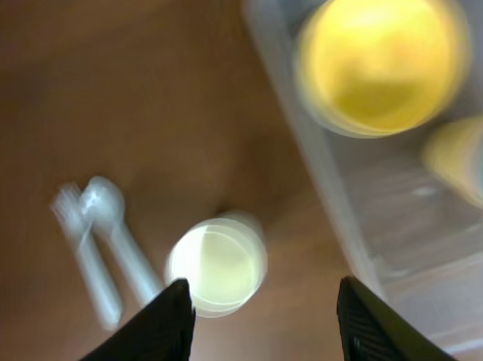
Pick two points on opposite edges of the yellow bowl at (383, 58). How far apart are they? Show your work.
Physical size ≈ 16.6 cm
Edges: (296, 63), (467, 63)
Apparent size = 467 - 296 = 171 px
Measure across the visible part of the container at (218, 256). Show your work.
Physical size ≈ 7.6 cm
Edges: (190, 229), (251, 294)
Apparent size = √((251 - 190)² + (294 - 229)²) = 89 px
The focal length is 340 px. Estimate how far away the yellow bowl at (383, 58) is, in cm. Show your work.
Depth = focal length · physical size / apparent size = 340 · 16.6 / 171 = 33.0 cm
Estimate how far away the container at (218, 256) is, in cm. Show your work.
Depth = focal length · physical size / apparent size = 340 · 7.6 / 89 = 29.0 cm
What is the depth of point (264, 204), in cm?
35.7
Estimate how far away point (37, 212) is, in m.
0.39
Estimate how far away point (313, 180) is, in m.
0.35
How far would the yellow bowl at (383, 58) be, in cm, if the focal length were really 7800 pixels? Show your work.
Depth = focal length · physical size / apparent size = 7800 · 16.6 / 171 = 757.2 cm
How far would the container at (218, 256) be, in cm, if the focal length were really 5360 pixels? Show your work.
Depth = focal length · physical size / apparent size = 5360 · 7.6 / 89 = 457.7 cm
